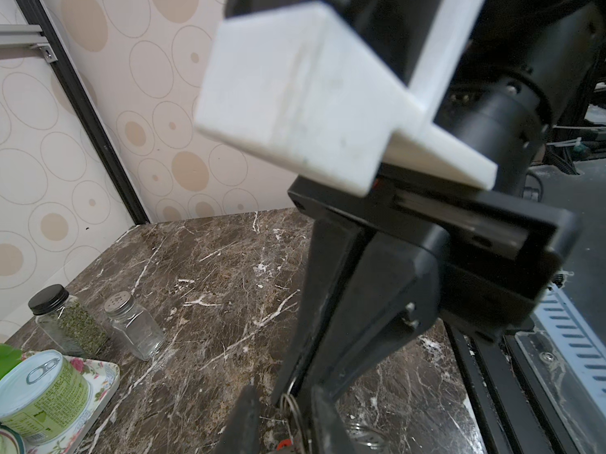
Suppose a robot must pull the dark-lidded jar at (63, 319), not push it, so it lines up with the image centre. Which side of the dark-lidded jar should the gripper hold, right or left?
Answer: right
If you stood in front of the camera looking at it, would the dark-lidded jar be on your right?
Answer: yes
